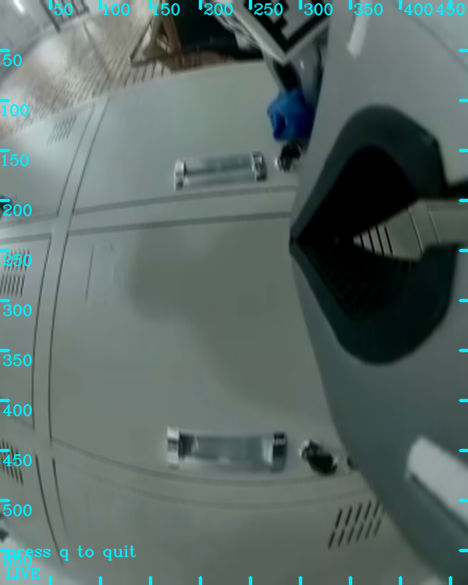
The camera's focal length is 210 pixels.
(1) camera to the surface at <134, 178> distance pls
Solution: Approximately 21.6 centimeters
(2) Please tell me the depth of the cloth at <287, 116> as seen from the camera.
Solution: Approximately 17.6 centimeters
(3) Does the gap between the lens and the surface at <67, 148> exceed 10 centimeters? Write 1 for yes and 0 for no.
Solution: 1
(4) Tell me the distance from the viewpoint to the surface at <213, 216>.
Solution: Approximately 20.9 centimeters
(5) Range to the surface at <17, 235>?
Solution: Approximately 21.2 centimeters
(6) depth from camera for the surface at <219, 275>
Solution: Approximately 20.3 centimeters
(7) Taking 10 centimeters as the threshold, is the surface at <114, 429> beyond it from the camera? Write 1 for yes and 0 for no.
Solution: 1
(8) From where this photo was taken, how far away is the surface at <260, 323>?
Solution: Approximately 19.8 centimeters
